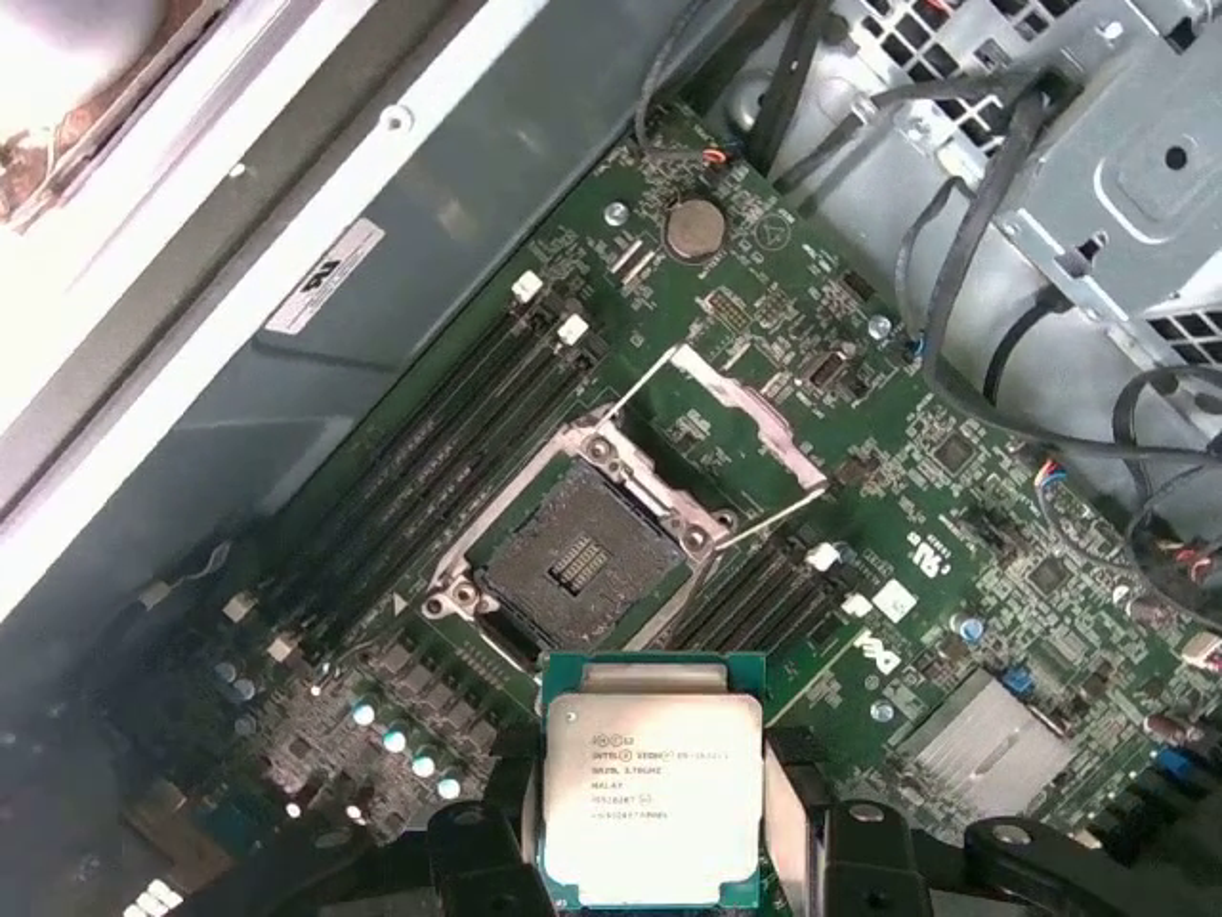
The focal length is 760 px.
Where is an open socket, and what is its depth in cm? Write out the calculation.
Position in the image: (573, 566)
Edge pixels: (493, 645), (654, 468)
Size in pixels = √((654 - 493)² + (645 - 468)²) = 239 px
Physical size ≈ 8.7 cm
Depth = focal length × physical size / size in pixels = 760 × 8.7 / 239 = 27.7 cm
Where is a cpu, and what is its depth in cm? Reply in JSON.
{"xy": [652, 776], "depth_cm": 14.3}
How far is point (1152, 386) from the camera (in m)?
0.286
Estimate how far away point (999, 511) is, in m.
0.276
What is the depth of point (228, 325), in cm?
11.9
